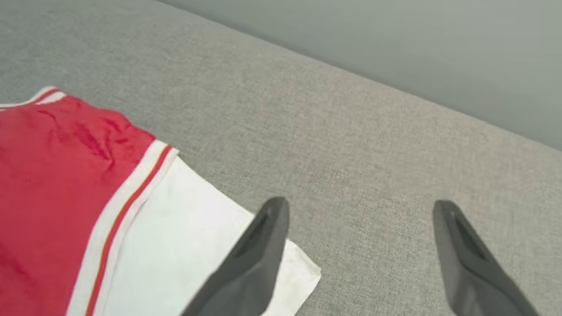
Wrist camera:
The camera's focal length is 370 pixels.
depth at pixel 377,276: 22.2 centimetres
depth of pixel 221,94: 29.3 centimetres
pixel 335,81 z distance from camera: 32.3 centimetres
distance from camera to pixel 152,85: 28.9 centimetres
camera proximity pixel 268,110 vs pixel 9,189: Pixel 9,189
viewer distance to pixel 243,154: 26.2 centimetres
